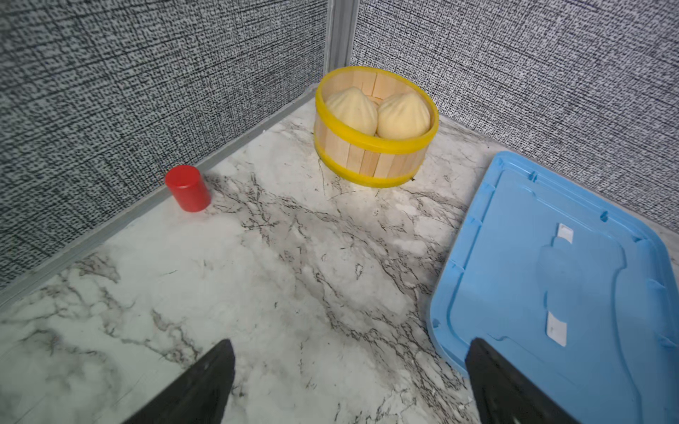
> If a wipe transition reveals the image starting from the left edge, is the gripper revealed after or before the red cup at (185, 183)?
after
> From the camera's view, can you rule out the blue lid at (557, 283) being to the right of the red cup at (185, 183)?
no
